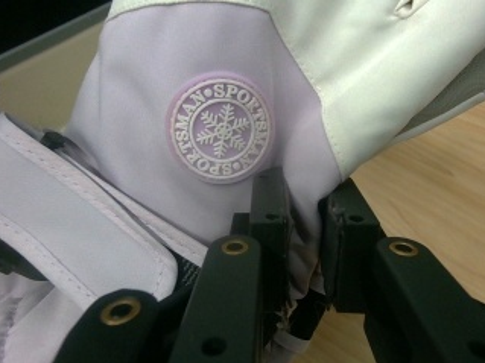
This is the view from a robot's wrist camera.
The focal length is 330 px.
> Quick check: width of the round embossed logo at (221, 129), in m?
0.027 m
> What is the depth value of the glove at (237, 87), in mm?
86 mm
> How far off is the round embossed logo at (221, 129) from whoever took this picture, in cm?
8.7 cm
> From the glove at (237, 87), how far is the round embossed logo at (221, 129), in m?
0.012 m
